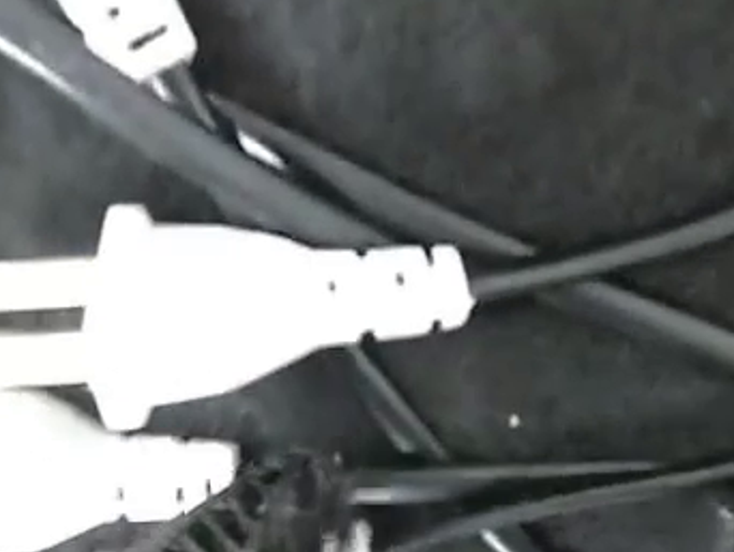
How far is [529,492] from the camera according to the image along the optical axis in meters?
0.115

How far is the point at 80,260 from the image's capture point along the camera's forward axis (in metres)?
0.111

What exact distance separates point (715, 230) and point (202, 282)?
0.054 meters

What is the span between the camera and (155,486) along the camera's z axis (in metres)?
0.118

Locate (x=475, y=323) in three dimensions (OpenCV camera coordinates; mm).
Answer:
(12, 5, 110)

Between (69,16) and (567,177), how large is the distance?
0.053m

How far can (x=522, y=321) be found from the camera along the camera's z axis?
0.358ft

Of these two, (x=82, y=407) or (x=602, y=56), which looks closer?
(x=602, y=56)

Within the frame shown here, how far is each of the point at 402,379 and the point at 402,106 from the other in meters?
0.031

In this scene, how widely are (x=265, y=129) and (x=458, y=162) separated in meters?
0.021

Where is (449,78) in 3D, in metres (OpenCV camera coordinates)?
(0.008, -0.020, 0.102)

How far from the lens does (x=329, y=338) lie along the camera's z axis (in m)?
0.105

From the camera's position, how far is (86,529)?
12.5 cm

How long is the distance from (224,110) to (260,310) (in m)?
0.021

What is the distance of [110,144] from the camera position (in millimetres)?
109

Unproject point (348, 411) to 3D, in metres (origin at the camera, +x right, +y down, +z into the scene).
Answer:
(-0.002, 0.016, 0.116)

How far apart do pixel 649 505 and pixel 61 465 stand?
0.232ft

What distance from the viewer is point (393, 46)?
10.2 cm

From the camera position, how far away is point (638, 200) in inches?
4.07
